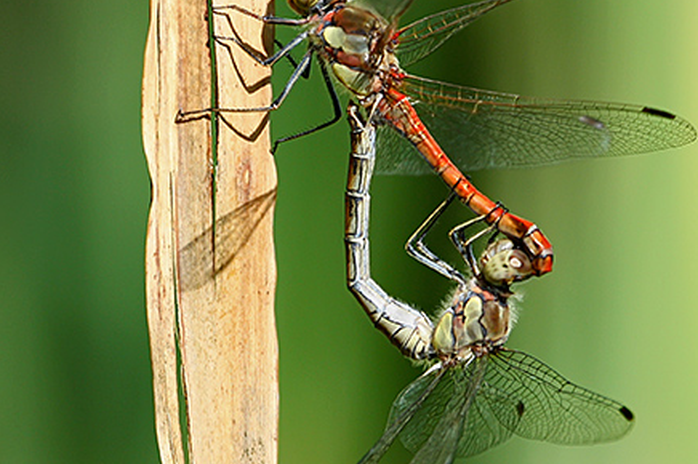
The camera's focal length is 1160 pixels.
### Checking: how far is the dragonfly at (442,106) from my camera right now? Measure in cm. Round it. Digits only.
12

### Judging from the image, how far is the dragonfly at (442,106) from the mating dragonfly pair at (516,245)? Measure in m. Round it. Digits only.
0.02

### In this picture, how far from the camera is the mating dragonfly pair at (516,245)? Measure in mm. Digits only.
117

